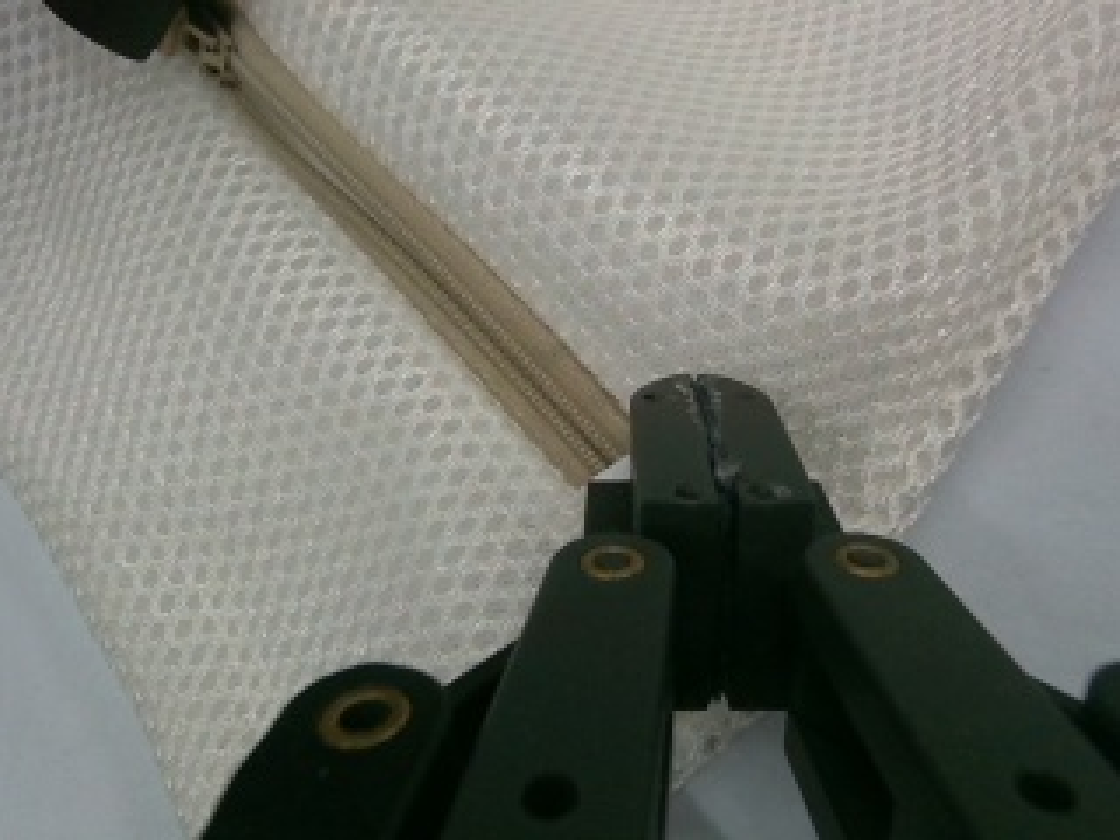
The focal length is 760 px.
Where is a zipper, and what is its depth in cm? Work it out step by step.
Location: (418, 264)
Opposite edges: (376, 260), (430, 210)
Span in pixels = √((430 - 376)² + (260 - 210)²) = 74 px
True span ≈ 1.1 cm
Distance = focal length × true span / span in pixels = 760 × 1.1 / 74 = 11.3 cm
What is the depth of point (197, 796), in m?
0.092
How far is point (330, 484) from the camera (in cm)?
10.2
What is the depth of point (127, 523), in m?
0.106
